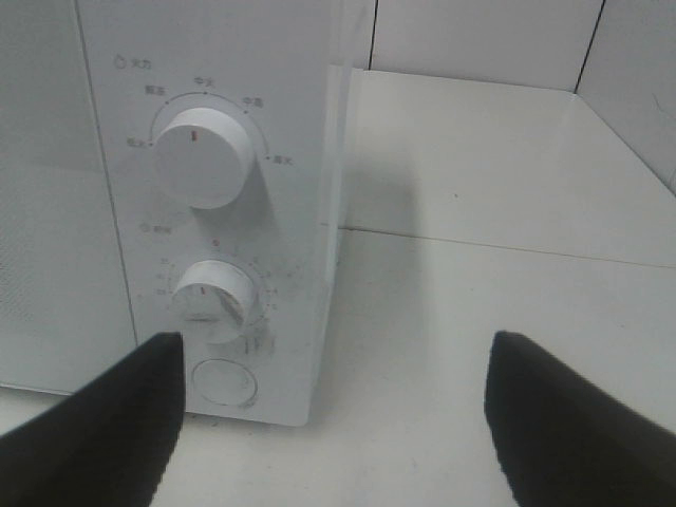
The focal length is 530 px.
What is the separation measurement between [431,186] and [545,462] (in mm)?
545

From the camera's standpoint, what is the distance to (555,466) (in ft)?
0.300

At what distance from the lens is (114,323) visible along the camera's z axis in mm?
276

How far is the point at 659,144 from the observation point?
27.28 inches

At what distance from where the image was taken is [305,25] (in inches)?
7.48

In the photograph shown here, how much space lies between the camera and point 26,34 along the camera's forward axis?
0.660 feet

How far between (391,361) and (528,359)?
28.5 cm

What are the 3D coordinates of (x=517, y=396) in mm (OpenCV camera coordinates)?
(36, 32, 105)

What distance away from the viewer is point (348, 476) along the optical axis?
0.982 ft

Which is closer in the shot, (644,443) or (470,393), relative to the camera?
(644,443)

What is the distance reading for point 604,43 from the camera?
0.893 meters

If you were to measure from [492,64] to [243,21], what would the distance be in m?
0.913

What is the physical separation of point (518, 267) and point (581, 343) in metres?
0.100

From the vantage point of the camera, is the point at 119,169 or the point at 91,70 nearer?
the point at 91,70

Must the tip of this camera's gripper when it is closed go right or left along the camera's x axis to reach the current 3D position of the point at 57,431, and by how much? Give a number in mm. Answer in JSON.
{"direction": "left", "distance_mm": 40}

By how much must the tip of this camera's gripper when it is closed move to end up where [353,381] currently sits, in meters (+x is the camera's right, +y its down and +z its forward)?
(0.011, 0.070, 0.239)

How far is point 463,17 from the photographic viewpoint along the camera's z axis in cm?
95.4

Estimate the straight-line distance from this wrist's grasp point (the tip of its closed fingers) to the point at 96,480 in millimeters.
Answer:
56

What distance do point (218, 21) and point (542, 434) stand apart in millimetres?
168

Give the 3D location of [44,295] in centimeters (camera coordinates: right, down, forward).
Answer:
(-14.9, 3.2, 27.2)

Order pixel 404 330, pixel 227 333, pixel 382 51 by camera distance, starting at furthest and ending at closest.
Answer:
pixel 382 51, pixel 404 330, pixel 227 333

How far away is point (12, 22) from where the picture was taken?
199 mm

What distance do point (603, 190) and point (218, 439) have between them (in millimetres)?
555

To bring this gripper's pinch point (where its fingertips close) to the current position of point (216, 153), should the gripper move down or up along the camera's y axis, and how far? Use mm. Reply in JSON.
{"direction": "up", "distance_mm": 61}

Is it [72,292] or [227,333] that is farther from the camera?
[72,292]

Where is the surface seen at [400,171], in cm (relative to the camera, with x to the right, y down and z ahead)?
(7.9, -7.7, 65.3)

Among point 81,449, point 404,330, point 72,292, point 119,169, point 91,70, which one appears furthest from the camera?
point 404,330
